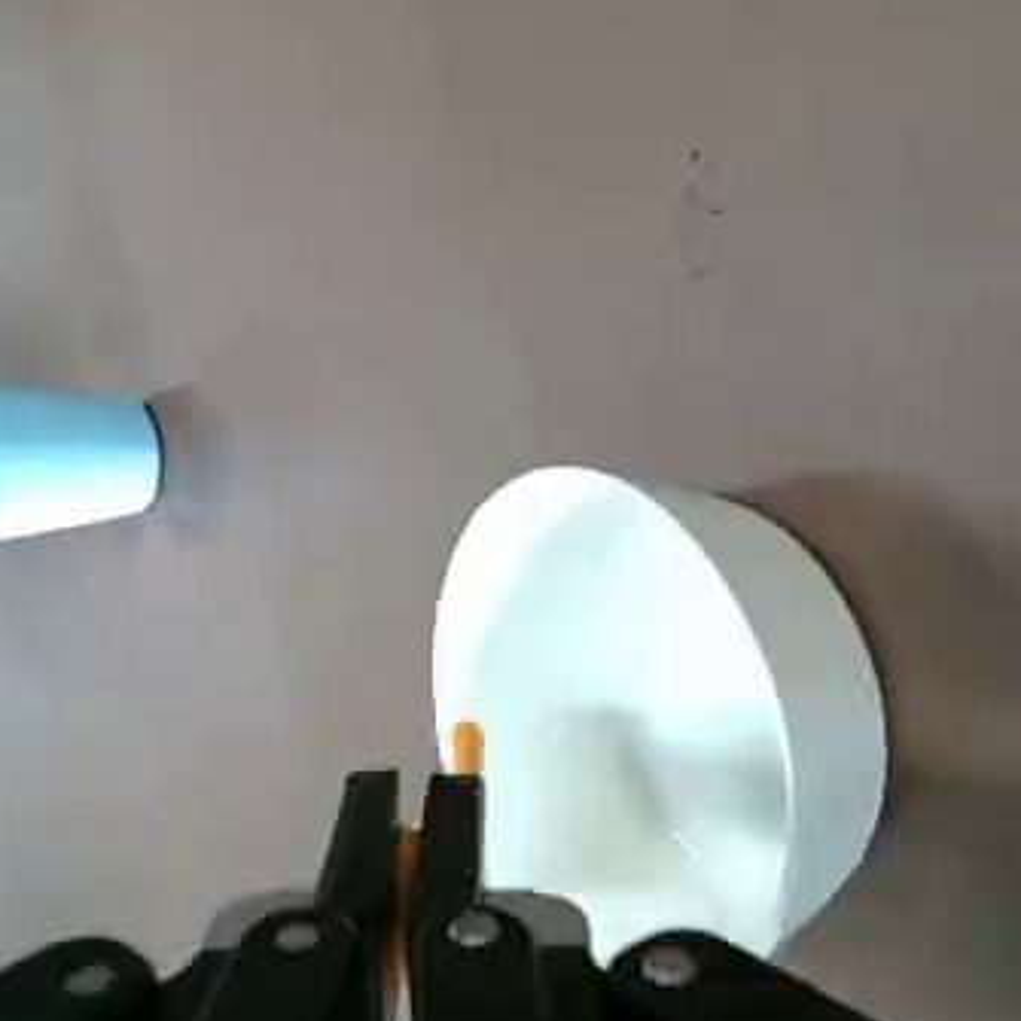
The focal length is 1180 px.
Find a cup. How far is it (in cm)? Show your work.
Pixel: (41, 458)
Opposite edges: (57, 394), (57, 528)
Size in the image = 528 - 394 = 134 px
Actual size ~ 6.4 cm
Depth = focal length * actual size / size in the image = 1180 * 6.4 / 134 = 56.4 cm
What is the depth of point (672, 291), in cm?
29.6
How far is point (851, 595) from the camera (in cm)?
25.5
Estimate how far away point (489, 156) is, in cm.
35.4
